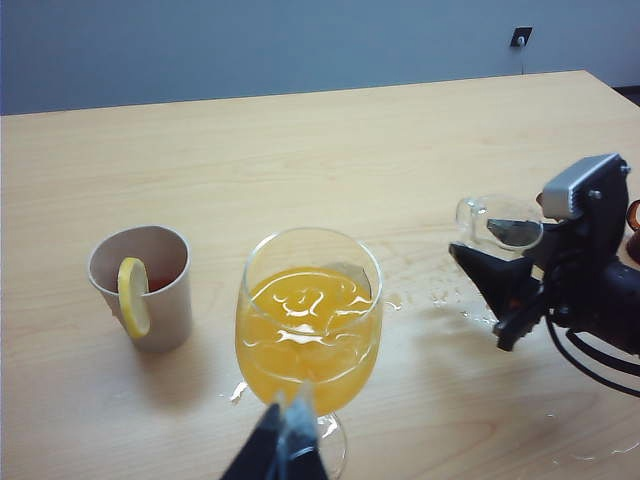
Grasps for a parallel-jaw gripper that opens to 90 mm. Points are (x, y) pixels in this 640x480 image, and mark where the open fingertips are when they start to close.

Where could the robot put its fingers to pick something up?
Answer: [[77, 288], [202, 252]]

